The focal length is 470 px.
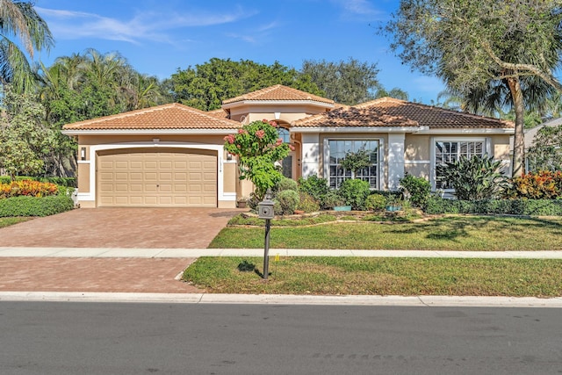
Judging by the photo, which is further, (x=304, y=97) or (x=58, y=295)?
(x=304, y=97)

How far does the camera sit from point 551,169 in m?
21.2

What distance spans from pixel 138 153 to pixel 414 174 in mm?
11845

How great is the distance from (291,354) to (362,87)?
1797 inches

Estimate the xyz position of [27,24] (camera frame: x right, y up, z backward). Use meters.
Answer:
(-12.40, 7.99, -23.09)

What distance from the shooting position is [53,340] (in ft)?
18.0

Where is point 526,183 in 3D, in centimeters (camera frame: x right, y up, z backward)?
(904, 16, -1738)

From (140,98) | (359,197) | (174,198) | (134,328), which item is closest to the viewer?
(134,328)

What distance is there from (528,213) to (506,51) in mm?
5513

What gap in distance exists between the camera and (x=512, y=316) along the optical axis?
661 centimetres

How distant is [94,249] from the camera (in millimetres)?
11273

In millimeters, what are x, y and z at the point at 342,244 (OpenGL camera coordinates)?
(1522, -1424, -11773)

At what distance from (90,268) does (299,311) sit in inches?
188

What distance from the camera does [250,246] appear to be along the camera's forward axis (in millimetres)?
11539

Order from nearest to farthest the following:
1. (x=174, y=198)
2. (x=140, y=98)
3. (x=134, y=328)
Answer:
(x=134, y=328) → (x=174, y=198) → (x=140, y=98)

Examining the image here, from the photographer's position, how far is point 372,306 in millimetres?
7121

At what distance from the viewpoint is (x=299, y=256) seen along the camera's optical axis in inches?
408

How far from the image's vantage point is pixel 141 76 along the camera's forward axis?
148 ft

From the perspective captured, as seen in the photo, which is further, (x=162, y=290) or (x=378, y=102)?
(x=378, y=102)

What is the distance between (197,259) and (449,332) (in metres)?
5.78

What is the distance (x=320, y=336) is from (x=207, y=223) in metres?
10.2

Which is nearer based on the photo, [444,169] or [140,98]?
[444,169]

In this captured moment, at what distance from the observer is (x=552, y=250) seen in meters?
11.2
